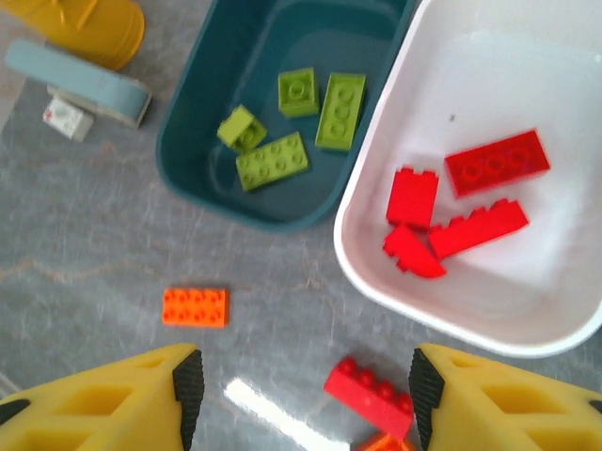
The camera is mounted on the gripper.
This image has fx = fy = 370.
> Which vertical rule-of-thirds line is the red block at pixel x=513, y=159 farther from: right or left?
left
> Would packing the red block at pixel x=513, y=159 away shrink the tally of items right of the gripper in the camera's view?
yes
